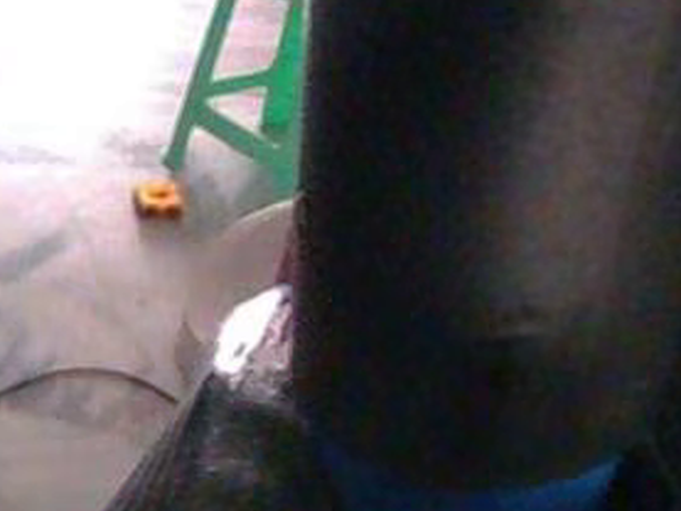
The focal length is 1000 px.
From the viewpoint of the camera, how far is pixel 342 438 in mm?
65

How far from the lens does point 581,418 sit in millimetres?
63

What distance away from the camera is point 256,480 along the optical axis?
0.062m

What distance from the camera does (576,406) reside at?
0.063m
